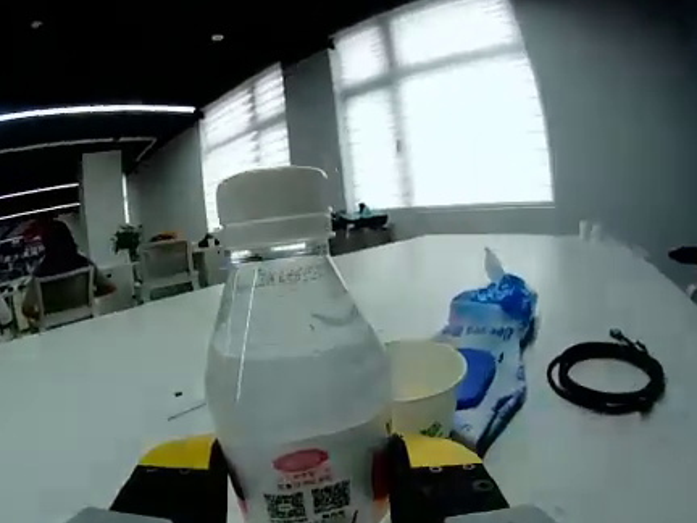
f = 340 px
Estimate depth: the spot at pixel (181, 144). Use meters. 4.78
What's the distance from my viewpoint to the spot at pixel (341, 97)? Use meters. 2.91
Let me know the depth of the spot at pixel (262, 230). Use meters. 0.08
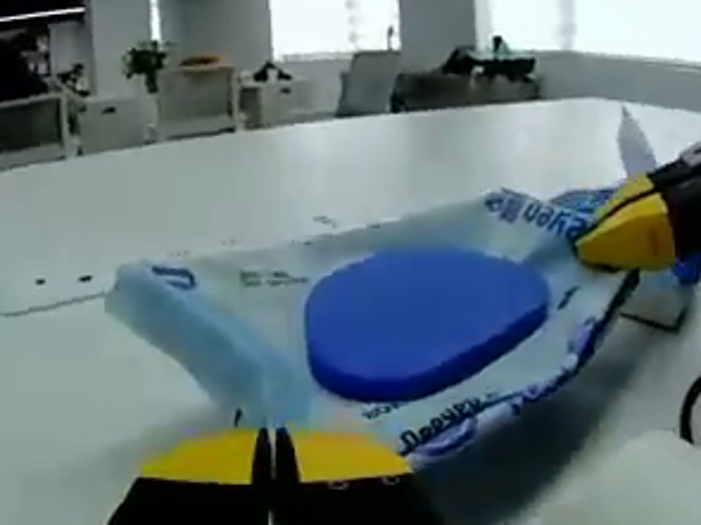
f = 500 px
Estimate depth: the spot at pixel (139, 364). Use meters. 0.23
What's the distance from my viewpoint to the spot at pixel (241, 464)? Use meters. 0.09
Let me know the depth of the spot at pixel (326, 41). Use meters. 3.77
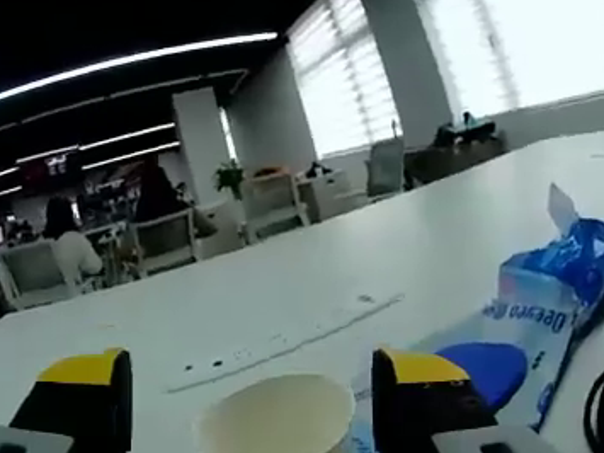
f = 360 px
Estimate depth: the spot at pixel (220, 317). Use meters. 0.51
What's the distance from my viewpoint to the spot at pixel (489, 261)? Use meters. 0.44
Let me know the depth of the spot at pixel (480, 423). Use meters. 0.07
